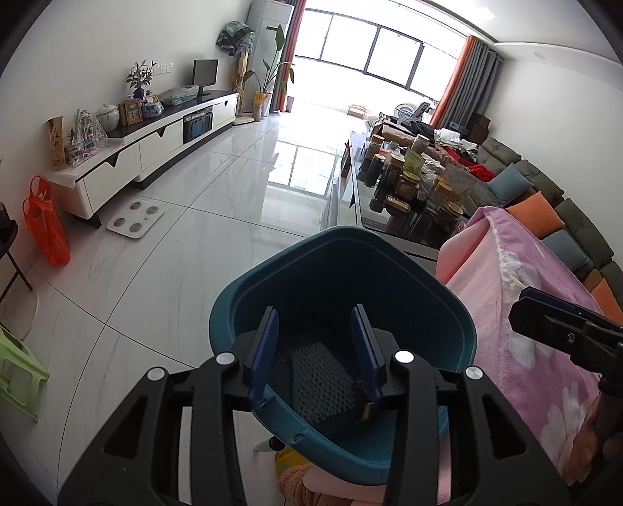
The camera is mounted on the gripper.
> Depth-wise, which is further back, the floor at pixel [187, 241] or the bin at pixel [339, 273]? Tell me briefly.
Probably the floor.
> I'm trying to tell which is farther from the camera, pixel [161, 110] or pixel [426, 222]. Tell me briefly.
Looks like pixel [161, 110].
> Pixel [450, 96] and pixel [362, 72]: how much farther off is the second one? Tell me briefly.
Something like 1.051 metres.
